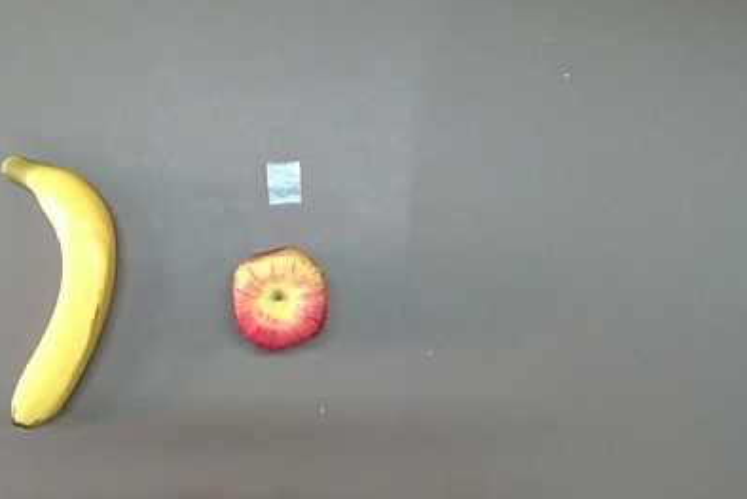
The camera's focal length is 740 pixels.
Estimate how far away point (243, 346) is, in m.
0.542
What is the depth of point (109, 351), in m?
0.542
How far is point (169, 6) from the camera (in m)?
0.515
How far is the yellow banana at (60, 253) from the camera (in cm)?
51.9
